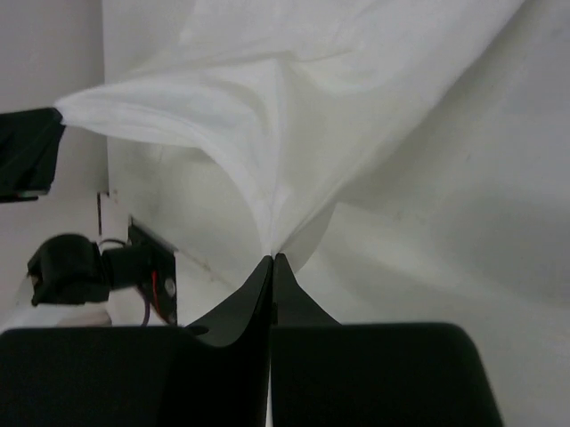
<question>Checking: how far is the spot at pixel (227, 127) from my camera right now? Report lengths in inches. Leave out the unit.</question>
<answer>9.2</answer>
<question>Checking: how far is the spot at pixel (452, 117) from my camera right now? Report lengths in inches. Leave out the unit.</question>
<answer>6.9</answer>
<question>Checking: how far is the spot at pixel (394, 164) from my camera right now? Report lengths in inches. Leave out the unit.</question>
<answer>8.0</answer>
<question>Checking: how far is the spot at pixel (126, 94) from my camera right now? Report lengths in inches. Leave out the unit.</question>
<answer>10.3</answer>
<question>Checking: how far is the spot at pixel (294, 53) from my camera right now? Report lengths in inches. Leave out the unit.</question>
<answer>9.9</answer>
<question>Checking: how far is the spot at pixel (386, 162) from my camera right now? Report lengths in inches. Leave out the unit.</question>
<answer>8.1</answer>
